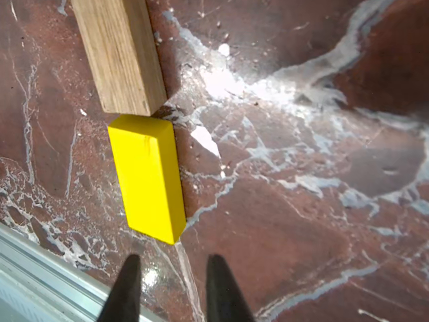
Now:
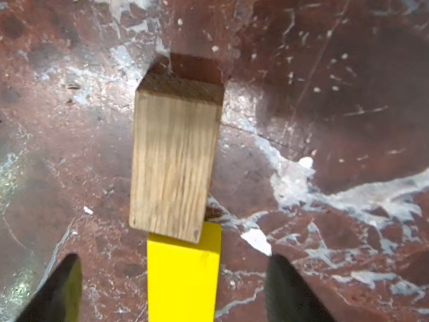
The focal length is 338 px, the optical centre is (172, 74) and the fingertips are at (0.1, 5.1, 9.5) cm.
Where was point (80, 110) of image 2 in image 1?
[63, 21]
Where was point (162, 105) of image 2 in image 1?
out of view
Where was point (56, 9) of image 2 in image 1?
out of view
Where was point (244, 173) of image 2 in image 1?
[179, 67]
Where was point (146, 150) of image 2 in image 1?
[87, 31]
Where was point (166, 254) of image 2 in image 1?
[122, 140]
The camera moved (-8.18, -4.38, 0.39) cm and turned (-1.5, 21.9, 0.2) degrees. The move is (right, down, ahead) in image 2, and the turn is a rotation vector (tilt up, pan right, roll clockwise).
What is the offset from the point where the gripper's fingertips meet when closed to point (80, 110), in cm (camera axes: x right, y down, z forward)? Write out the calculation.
Match in image 1: (63, 21)
Lens distortion: small
Without the rotation = (63, 21) rotated by (1.5, -21.9, -0.2) degrees = (-111, -1)
Shift in x = -111 - 80 = -191 px
Pixels from centre = -111 - 172 = -283 px
Depth = (focal length * move right - pixels from centre * move ahead) / shift = (338 * (-8.18) - (-283) * 0.39) / (-191) = (-2764.84 - (-110.37)) / (-191) = -2654.47 / (-191) = 13.9 cm
Right of the camera = (x - centre x) * depth / focal length = (80 - 172) * 13.9 / 338 = -3.8 cm
Down from the camera = (y - centre y) * depth / focal length = (110 - 74) * 13.9 / 338 = 1.5 cm
From the fingertips = (right, down, depth) - fingertips = (-3.8, 1.5, 13.9) - (0.1, 5.1, 9.5) = (-3.9, -3.6, 4.4) cm
Between the fingers? no
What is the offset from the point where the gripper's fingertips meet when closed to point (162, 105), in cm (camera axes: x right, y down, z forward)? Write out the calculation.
Match in image 1: out of view, so can't triangulate
Estimated depth ≈ 11.3 cm
Right of the camera = (x - centre x) * depth / focal length = (162 - 172) * 11.3 / 338 = -0.3 cm
Down from the camera = (y - centre y) * depth / focal length = (105 - 74) * 11.3 / 338 = 1.0 cm
From the fingertips = (right, down, depth) - fingertips = (-0.3, 1.0, 11.3) - (0.1, 5.1, 9.5) = (-0.4, -4.1, 1.8) cm
Between the fingers? no
